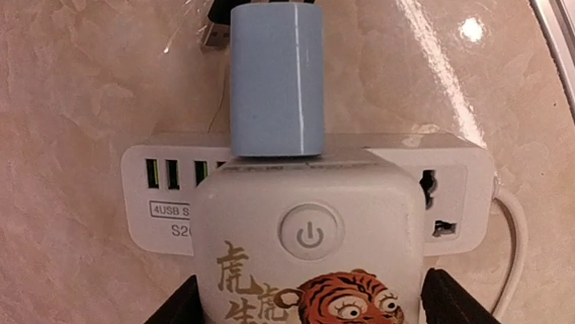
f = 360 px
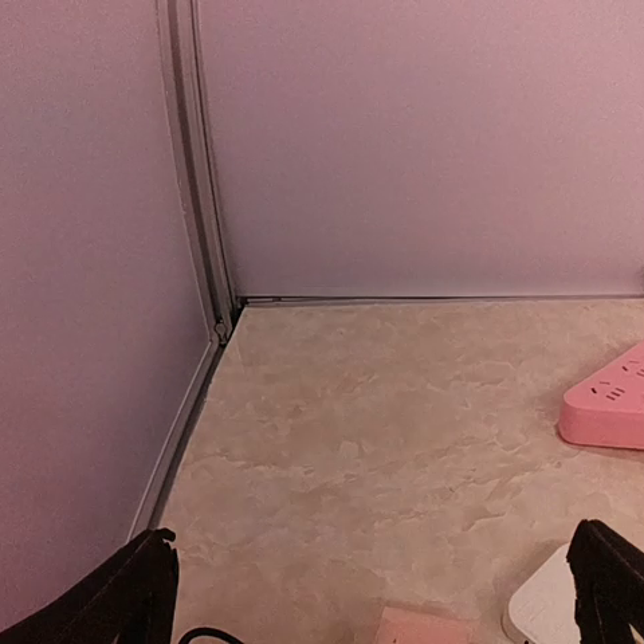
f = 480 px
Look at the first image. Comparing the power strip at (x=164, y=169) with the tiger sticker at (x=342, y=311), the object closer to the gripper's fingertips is the tiger sticker.
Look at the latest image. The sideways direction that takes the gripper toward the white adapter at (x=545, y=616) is right.
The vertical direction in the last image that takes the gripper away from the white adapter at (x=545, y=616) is up.
